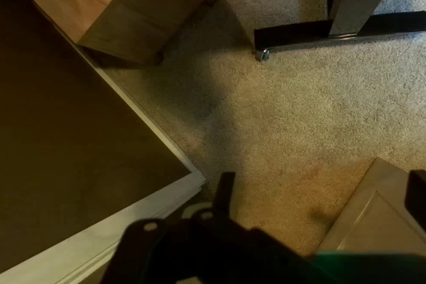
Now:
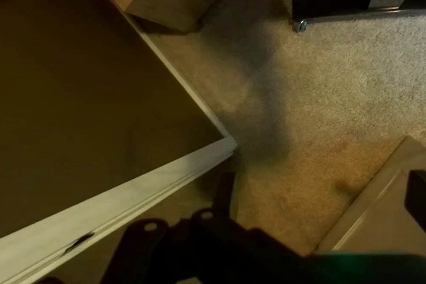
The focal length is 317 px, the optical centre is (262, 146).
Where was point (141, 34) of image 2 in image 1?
[97, 69]
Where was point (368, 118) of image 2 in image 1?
[337, 142]
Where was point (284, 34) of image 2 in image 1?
[247, 63]
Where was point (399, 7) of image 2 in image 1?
[357, 34]
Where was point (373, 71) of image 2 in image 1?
[338, 96]
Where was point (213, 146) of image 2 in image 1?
[179, 183]
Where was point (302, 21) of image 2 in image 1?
[265, 50]
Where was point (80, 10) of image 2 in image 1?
[25, 44]
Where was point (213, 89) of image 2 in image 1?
[176, 122]
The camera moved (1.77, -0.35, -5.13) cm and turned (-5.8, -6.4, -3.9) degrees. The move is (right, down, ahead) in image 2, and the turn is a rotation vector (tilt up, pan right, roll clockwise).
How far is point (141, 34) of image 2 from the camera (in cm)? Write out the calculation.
In image 1: (97, 69)
Lens distortion: small
Corrected for the turn = (97, 69) rotated by (5.8, 6.4, 3.9) degrees = (142, 29)
Parallax in y = 29 - 34 = -5 px, too small to triangulate
Estimated depth: about 140.6 cm
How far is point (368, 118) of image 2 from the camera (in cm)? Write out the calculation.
In image 1: (337, 142)
Lens distortion: small
Corrected for the turn = (337, 142) rotated by (5.8, 6.4, 3.9) degrees = (377, 116)
Parallax in x = 377 - 368 = 9 px, too small to triangulate
Estimated depth: about 128.8 cm
